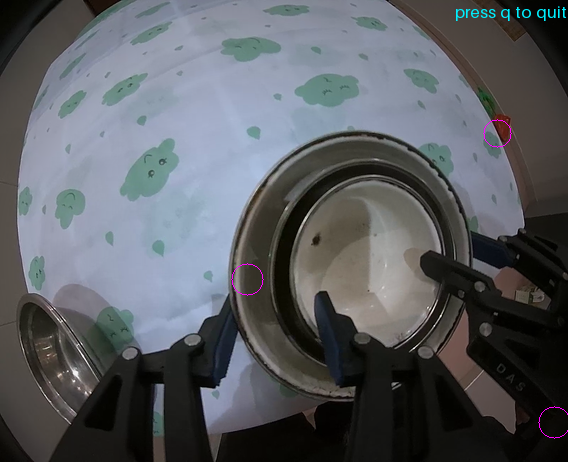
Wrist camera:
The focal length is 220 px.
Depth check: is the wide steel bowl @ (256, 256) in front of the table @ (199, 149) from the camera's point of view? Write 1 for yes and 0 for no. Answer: 1
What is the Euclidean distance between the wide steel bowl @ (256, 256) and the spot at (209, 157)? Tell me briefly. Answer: Around 4.3 inches, point to point.
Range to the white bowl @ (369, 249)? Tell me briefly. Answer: Roughly 5.9 inches from the viewpoint.
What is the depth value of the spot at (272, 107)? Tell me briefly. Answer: 6.7 inches, roughly.
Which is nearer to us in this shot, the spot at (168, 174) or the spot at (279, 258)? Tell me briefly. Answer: the spot at (279, 258)
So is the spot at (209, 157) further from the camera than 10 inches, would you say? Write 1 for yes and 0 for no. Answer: 0
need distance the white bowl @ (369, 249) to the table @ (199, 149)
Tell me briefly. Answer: Best guess: 6.3 inches.
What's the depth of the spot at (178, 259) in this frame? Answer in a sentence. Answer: The camera is 6.4 inches from the spot at (178, 259).
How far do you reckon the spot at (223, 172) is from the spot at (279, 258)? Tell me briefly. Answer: Best guess: 3.8 inches.
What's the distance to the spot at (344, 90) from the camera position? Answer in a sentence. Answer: The camera is 6.8 inches from the spot at (344, 90).
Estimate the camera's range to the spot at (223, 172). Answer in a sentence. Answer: It's 6.5 inches away.
